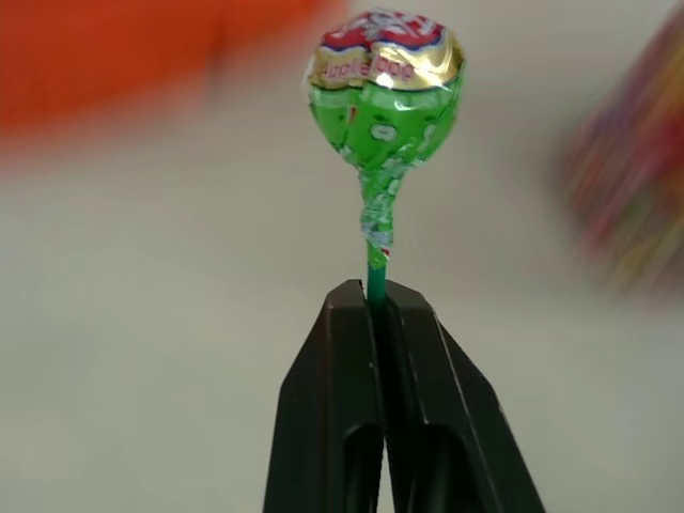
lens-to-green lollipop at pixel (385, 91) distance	8 centimeters
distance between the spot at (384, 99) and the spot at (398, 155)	1 centimeter
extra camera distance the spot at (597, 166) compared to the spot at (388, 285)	12 centimeters
